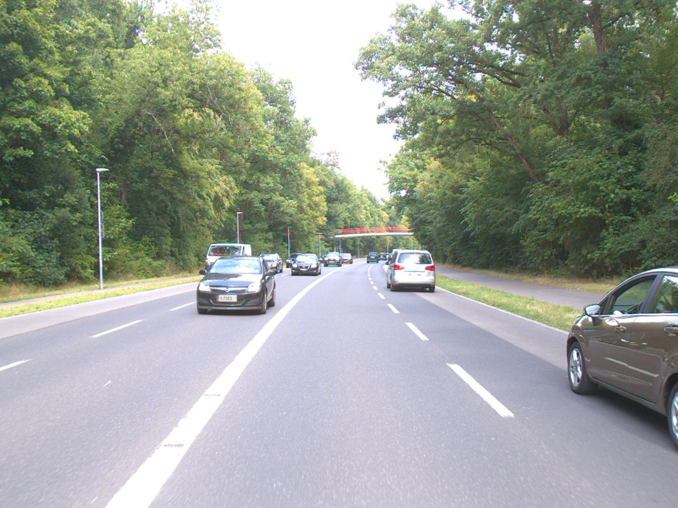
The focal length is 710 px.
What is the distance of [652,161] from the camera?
27.4 metres

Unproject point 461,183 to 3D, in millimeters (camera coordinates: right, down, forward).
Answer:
(9305, -5129, 54103)

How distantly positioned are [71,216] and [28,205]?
2.29 metres

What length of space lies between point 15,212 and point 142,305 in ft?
43.1

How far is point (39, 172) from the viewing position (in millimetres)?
33187

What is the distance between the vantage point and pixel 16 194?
105ft

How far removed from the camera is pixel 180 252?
57.0 metres

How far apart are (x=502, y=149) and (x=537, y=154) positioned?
2.53 m

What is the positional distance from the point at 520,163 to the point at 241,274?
28.1 m

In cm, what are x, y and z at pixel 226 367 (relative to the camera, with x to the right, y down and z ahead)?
(-153, 148, 972)

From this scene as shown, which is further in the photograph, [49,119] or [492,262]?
[492,262]

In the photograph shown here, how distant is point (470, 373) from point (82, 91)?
105 ft

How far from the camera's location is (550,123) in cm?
3951

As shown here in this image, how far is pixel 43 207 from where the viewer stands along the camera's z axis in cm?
3259

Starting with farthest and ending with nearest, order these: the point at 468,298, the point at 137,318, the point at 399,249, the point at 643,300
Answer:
the point at 399,249
the point at 468,298
the point at 137,318
the point at 643,300

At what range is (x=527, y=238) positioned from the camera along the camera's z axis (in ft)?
124

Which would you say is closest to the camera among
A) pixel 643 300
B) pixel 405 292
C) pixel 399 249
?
pixel 643 300

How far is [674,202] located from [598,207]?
3.25 metres

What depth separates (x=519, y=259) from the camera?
4603 cm

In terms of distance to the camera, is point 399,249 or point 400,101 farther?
point 400,101

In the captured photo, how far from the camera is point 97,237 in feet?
123

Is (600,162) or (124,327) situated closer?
(124,327)

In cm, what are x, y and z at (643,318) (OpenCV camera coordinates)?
(290, 58, 675)
